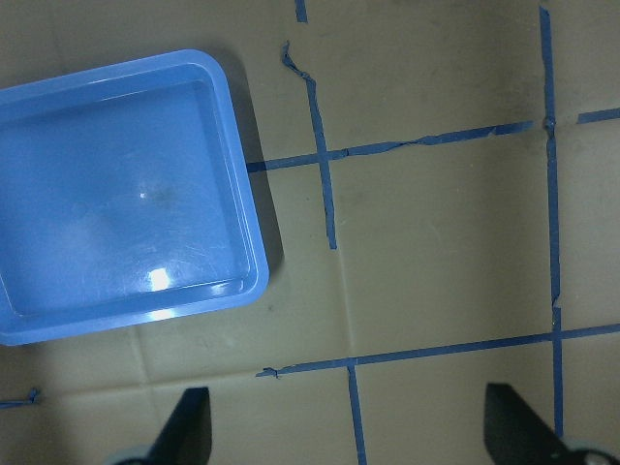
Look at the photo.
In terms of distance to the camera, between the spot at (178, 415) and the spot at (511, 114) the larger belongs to the spot at (511, 114).
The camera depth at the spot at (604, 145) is 18.4 inches.
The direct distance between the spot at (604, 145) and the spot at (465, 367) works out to 11.2 inches.
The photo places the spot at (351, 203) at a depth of 19.2 inches.
